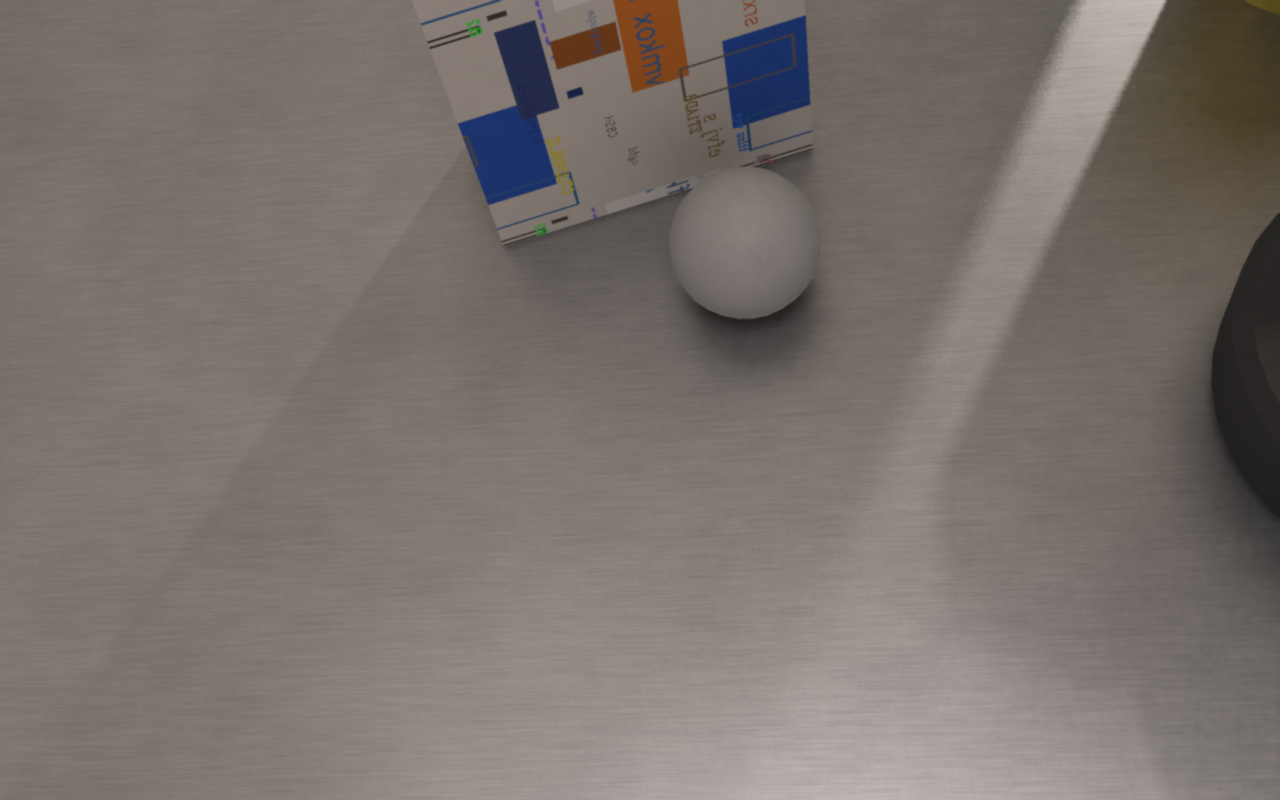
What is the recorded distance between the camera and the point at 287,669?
414 mm

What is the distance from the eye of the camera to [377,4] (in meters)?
0.510

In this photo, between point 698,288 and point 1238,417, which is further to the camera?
point 698,288

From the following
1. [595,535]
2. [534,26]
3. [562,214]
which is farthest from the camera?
[562,214]

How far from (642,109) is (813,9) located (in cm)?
8.9

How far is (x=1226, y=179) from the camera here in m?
0.444

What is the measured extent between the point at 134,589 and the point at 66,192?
0.441 feet

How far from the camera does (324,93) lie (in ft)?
1.629

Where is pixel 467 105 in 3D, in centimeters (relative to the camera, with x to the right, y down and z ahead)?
(-4.3, -7.3, 40.6)

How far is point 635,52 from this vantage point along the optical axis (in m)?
0.406

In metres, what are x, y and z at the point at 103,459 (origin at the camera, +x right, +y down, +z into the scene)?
(-0.147, 0.016, 0.448)

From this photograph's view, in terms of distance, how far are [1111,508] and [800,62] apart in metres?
0.139

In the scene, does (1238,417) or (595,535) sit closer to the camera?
(1238,417)

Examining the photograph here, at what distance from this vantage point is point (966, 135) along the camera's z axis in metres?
0.461

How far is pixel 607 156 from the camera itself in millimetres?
440

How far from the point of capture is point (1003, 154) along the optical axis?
1.497 ft

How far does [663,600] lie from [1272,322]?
0.160m

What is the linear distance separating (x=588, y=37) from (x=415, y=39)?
0.397 ft

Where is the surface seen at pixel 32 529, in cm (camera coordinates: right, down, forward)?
(-16.4, 3.5, 44.1)

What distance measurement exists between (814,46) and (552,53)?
0.368ft

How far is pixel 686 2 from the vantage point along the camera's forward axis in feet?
1.299

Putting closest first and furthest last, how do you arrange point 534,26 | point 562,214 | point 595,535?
point 534,26
point 595,535
point 562,214
